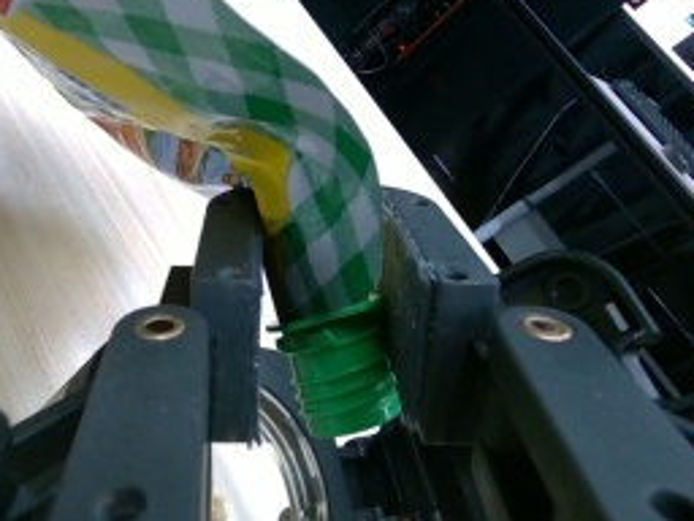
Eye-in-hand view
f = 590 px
What distance separates the green screw cap from the camera in cm? Tell me briefly.
About 9.4 centimeters from the camera.
Does the width of the green screw cap exceed 4 centimeters?
no
